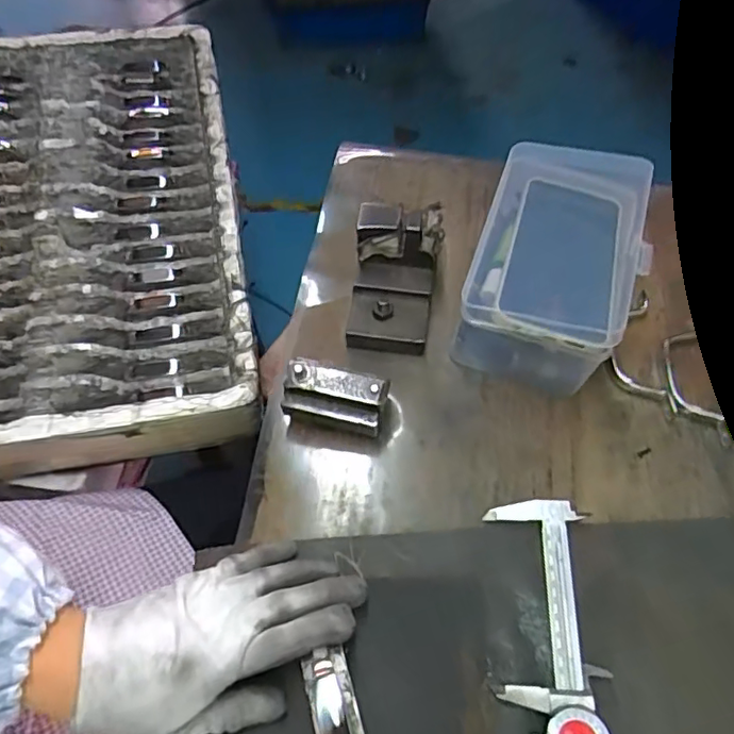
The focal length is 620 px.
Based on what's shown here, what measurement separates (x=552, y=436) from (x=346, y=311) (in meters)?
0.188

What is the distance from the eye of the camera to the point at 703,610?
40.2cm

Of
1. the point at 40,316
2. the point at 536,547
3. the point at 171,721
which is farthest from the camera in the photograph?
the point at 40,316

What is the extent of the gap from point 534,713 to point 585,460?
0.582ft

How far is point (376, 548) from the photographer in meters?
0.413

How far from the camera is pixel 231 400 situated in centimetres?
54.0

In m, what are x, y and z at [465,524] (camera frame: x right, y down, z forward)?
(0.067, 0.108, 0.421)

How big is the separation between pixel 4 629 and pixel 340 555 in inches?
7.60

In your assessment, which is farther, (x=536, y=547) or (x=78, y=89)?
(x=78, y=89)

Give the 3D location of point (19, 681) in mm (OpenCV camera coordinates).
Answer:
(-178, 161, 317)

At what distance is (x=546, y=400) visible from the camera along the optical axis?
0.480 m

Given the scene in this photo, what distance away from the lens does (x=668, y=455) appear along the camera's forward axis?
46.1 centimetres

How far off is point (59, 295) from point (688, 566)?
0.577 meters

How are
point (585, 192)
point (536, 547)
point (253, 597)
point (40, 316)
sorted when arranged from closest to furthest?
1. point (253, 597)
2. point (536, 547)
3. point (585, 192)
4. point (40, 316)

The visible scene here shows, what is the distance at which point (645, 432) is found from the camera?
18.55 inches

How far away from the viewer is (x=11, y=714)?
0.318 metres

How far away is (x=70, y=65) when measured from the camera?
2.528ft

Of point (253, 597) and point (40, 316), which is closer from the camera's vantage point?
point (253, 597)

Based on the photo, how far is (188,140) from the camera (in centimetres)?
74.4

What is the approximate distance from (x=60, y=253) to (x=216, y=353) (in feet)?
0.620

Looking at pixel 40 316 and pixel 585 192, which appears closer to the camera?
pixel 585 192

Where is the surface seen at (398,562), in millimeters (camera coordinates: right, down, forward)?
(21, 129, 407)

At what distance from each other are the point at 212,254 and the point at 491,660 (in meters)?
0.469
